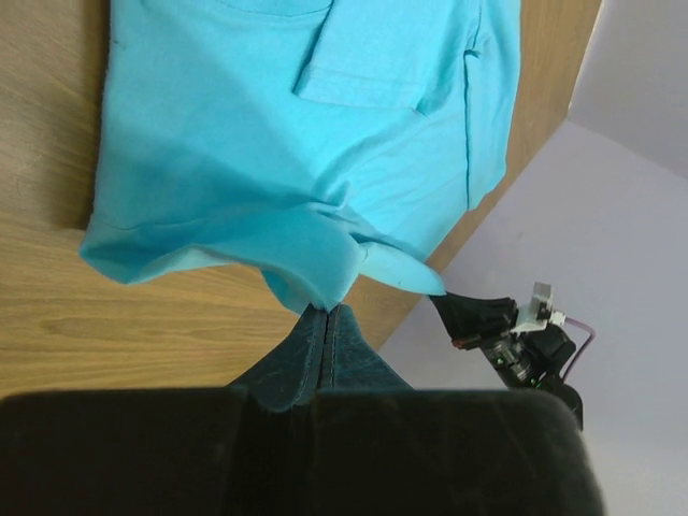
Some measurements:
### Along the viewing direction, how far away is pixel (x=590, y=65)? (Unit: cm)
The depth is 71.1 centimeters.

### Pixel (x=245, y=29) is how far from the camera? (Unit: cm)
Somewhere near 18.8 centimeters.

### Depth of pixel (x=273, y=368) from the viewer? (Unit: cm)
Estimated at 8.6 centimeters.

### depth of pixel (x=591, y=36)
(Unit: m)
Estimated at 0.635 meters.

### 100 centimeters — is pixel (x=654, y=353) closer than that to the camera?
Yes

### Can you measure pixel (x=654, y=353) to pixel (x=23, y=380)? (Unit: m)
It's about 0.921 meters.

